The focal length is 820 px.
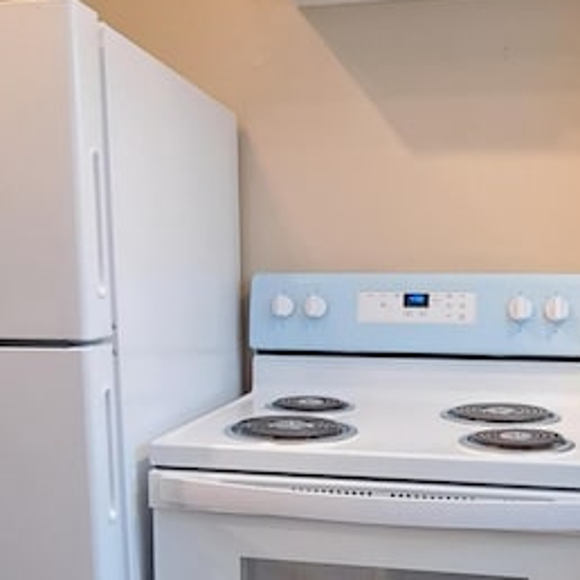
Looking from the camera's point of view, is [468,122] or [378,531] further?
[468,122]

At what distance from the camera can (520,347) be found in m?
1.81

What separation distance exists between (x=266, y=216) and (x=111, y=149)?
76cm

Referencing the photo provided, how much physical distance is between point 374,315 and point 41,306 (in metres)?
0.83

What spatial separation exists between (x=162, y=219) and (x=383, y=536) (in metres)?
0.72

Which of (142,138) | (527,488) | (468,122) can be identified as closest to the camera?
(527,488)

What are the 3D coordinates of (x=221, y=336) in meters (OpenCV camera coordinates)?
(-0.16, 0.12, 1.92)

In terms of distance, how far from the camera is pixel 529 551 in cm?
123

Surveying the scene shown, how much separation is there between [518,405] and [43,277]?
0.99 metres

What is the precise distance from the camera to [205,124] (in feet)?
6.09

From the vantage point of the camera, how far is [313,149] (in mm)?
2081

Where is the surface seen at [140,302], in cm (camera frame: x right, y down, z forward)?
(-26, 3, 146)

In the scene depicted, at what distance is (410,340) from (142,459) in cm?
71

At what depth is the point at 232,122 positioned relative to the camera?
2.05m

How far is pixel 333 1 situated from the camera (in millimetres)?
2042

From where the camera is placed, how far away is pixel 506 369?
1812 millimetres

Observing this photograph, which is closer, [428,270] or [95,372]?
[95,372]

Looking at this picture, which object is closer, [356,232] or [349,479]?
[349,479]

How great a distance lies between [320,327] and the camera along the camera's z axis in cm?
192

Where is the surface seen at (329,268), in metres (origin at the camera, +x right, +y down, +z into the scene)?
(0.10, -0.04, 2.07)

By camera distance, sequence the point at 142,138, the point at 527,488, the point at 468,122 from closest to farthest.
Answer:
1. the point at 527,488
2. the point at 142,138
3. the point at 468,122

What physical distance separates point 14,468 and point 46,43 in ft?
2.11

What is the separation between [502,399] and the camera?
179 cm
